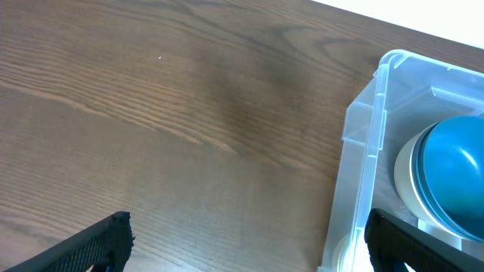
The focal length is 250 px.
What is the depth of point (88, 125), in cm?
39.1
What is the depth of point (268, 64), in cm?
45.0
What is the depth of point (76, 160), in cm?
37.4
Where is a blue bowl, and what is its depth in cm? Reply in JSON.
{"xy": [449, 163], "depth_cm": 38.1}
